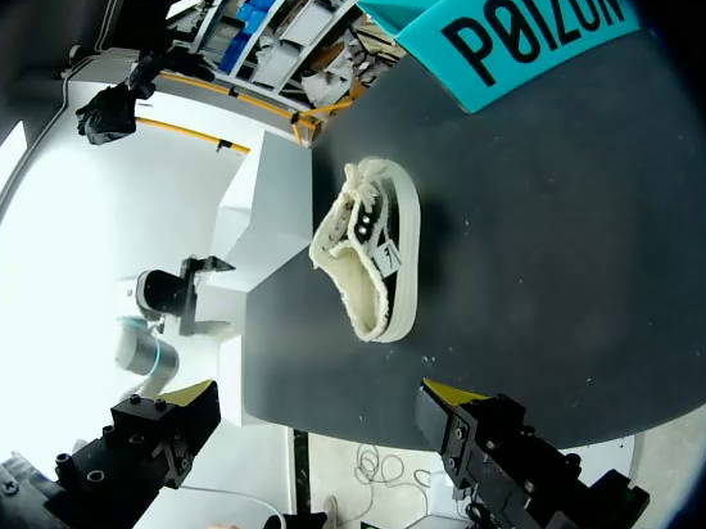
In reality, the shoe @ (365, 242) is fourteen centimetres wide.
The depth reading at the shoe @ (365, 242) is twenty-nine centimetres.
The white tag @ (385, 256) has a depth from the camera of thirty centimetres.
